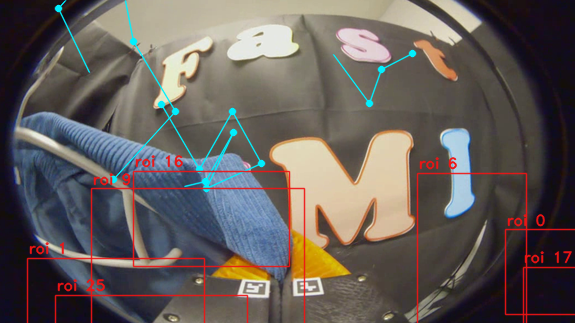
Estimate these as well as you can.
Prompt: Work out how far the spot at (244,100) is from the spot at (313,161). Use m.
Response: approximately 0.267 meters

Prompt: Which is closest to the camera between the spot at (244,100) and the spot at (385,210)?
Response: the spot at (385,210)

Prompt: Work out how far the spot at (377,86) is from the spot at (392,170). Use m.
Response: approximately 0.272 meters

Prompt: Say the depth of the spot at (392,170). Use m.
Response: approximately 0.368 meters

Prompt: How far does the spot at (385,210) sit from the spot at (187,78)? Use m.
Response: approximately 0.779 meters

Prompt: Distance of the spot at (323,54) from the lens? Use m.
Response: approximately 0.457 meters

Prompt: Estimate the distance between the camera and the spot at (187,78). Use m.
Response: approximately 0.502 meters

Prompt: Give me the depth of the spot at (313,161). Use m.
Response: approximately 0.382 meters

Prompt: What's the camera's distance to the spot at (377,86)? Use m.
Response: approximately 0.418 meters

